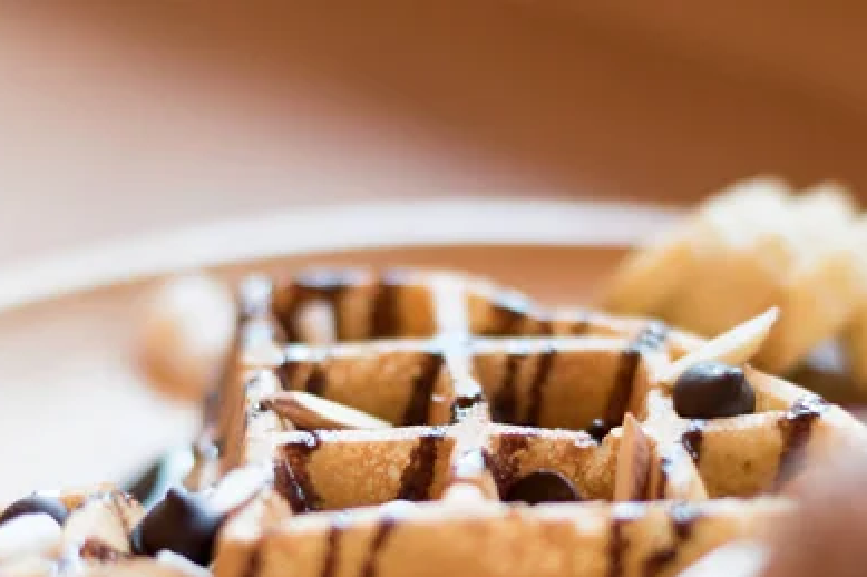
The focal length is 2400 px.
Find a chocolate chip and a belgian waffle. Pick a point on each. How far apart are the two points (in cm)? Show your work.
Chocolate chip: at (179, 526), depth: about 29.9 cm
Belgian waffle: at (442, 497), depth: about 30.6 cm
Difference in the image plane: about 3.3 cm
Depth difference = 30.6 - 29.9 = 0.7 cm
Total distance = sqrt(difference in the image plane^2 + depth difference^2) = sqrt(3.3^2 + 0.7^2) = 3.4 cm
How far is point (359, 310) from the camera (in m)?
0.377
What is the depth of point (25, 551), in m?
0.301
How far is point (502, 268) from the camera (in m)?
0.453
